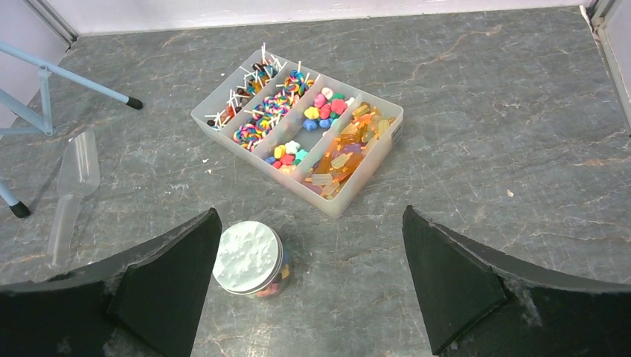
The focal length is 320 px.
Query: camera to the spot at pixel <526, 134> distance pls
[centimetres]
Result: approx. 44.6cm
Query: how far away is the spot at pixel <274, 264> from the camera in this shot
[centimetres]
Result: approx. 35.2cm
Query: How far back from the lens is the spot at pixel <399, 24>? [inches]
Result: approx. 23.9in
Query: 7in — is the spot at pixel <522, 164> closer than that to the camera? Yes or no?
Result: no
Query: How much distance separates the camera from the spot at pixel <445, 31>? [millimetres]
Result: approx. 575mm
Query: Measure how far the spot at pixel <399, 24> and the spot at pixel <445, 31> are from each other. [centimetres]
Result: approx. 8.5cm
